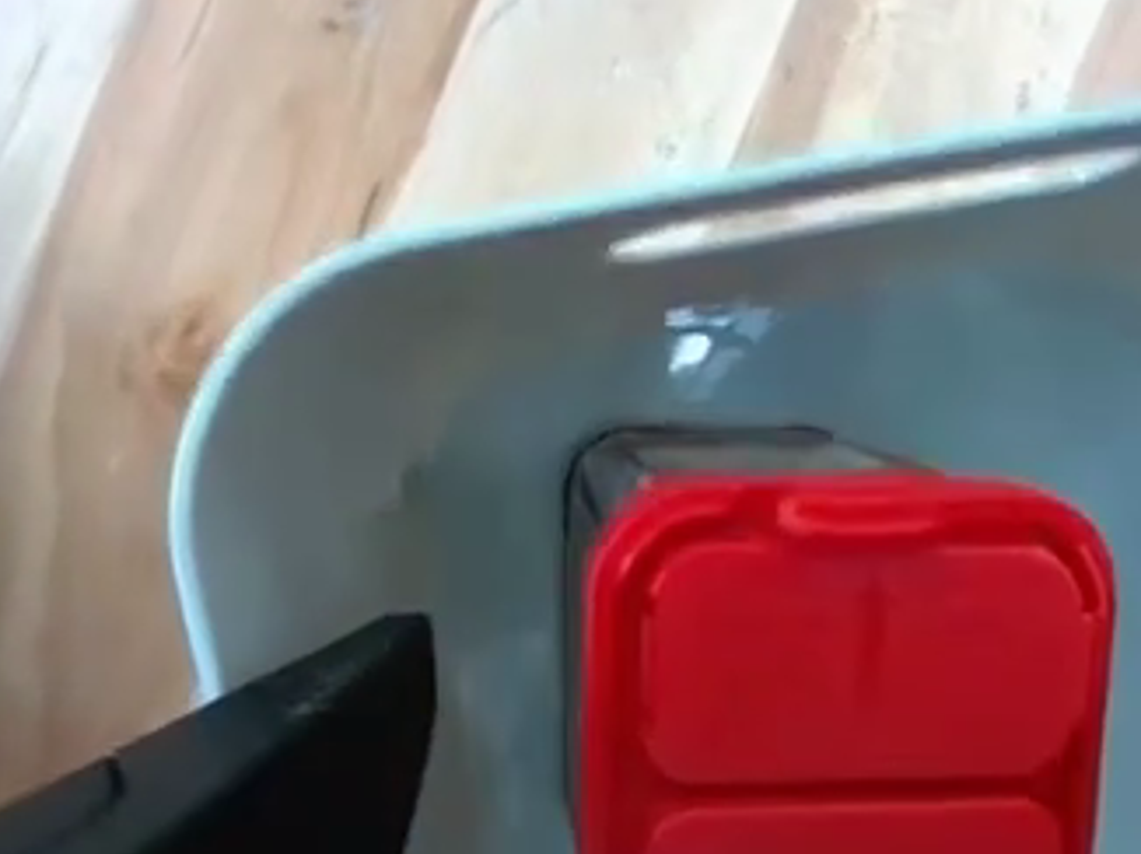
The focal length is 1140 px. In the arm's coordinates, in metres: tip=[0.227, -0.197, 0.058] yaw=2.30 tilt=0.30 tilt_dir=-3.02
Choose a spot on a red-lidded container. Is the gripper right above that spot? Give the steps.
Red-lidded container: at (848, 621)
Where the gripper would land: (835, 656)
Gap right in the image ≈ -0.003 m
Gap up in the image ≈ 0.007 m
Image right, in the arm's axes = (cos(yaw), sin(yaw)) = (cos(2.30), sin(2.30)) = (-0.666, 0.746)
Image up, in the arm's axes = (-sin(yaw), cos(yaw)) = (-0.746, -0.666)
Move = gap right * image right + gap up * image up = -0.003 * (-0.666, 0.746) + 0.007 * (-0.746, -0.666) = (-0.003, -0.007) m
Target = tip + move = (0.227, -0.197) + (-0.003, -0.007) = (0.224, -0.204) m
Length of the move = sqrt((-0.003)^2 + (-0.007)^2) = 0.008 m
Lined up (within 0.02 m)? 0.008 < 0.02, so yes
